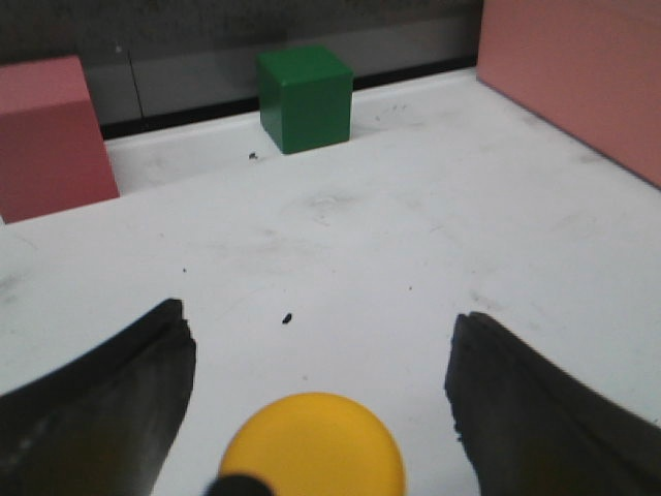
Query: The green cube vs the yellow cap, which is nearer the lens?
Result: The yellow cap.
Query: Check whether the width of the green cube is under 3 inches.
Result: Yes.
